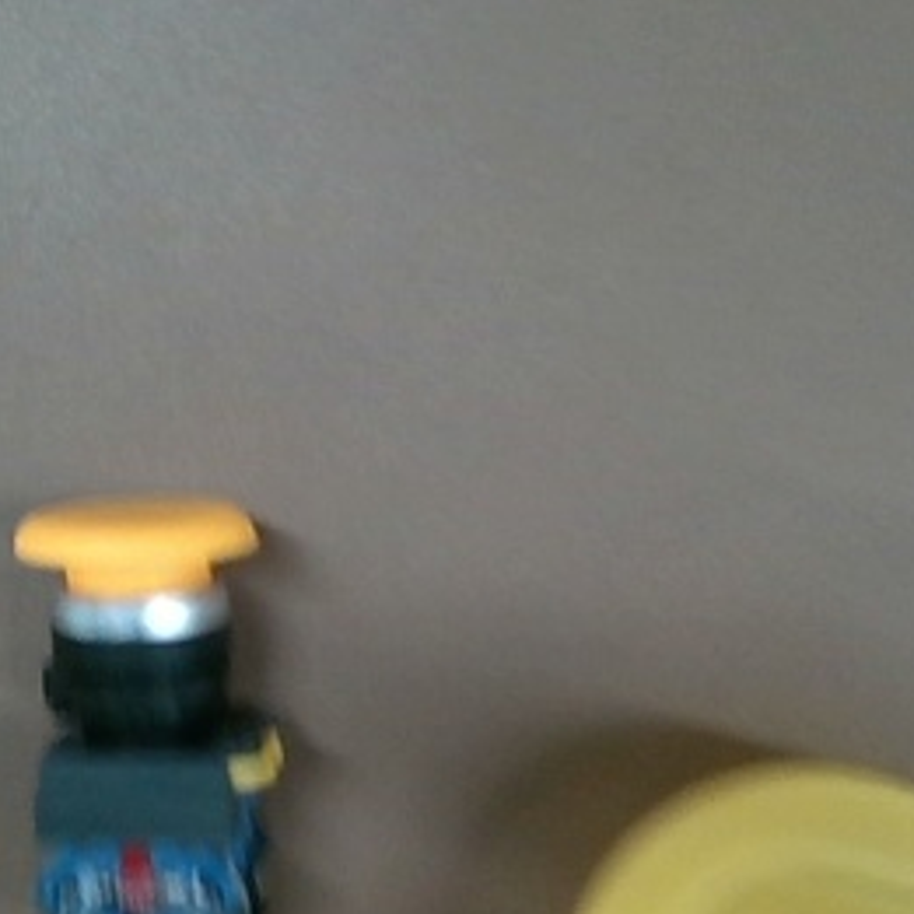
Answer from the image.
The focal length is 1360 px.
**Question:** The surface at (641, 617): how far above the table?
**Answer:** 0.0 cm

